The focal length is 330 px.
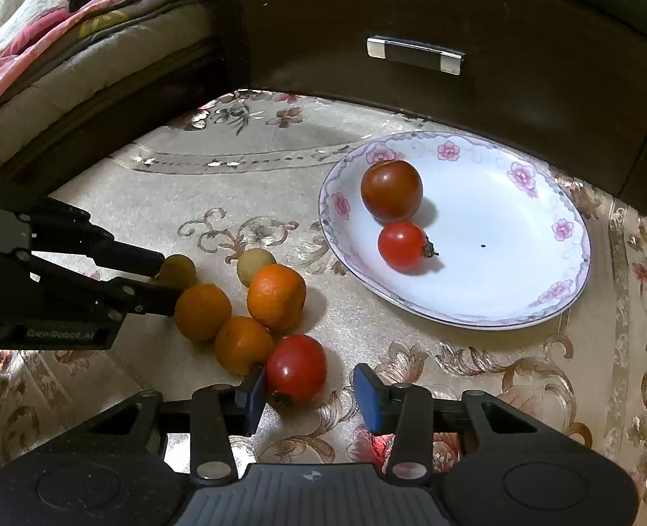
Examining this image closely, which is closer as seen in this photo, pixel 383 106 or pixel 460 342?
pixel 460 342

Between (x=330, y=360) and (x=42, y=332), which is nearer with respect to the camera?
(x=42, y=332)

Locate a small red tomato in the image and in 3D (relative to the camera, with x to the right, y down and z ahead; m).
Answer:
(403,245), at (0.044, -0.010, 0.181)

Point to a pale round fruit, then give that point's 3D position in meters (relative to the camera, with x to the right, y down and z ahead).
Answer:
(256,263), at (-0.039, 0.000, 0.192)

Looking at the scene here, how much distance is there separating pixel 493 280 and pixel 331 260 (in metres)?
0.103

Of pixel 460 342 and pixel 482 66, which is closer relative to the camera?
pixel 460 342

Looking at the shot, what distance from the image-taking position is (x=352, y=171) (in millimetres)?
231

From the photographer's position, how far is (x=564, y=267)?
6.53 inches

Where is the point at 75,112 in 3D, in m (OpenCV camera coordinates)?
(-0.272, -0.177, 0.268)

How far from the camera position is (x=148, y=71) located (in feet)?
1.076

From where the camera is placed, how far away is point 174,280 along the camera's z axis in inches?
7.64

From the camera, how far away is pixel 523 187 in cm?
22.1

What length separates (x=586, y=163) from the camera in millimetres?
223

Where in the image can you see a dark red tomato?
(391,191)

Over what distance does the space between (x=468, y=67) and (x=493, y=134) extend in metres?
0.067

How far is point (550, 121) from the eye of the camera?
0.224m

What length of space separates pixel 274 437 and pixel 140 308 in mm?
99

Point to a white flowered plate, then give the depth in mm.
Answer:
(515,227), 208 mm

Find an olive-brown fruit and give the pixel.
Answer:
[178,271]

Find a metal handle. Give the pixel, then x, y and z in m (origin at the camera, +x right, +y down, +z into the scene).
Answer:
(416, 56), at (0.083, -0.185, 0.246)

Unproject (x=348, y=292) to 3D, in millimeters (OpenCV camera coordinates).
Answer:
(15, 17, 198)

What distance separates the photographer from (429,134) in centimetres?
24.9

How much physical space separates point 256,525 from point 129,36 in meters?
0.439
